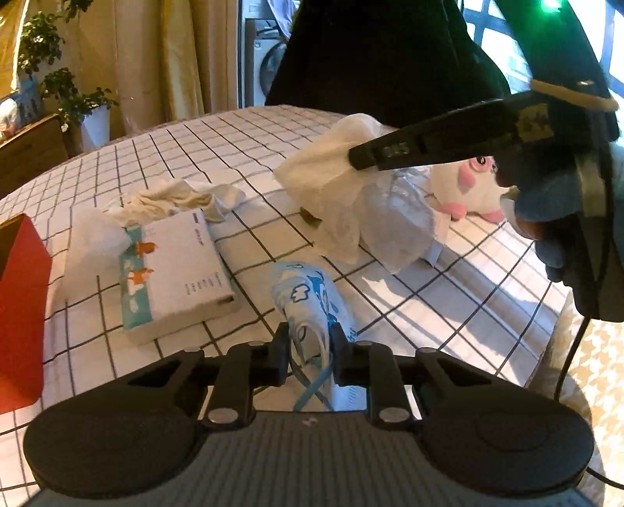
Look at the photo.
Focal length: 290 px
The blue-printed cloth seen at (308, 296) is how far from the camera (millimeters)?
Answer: 149mm
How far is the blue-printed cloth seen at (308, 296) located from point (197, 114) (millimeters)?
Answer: 1638mm
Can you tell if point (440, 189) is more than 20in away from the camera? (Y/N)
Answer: N
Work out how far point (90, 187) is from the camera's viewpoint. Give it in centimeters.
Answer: 33.5cm
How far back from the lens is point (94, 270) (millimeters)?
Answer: 219mm
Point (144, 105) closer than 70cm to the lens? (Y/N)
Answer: N
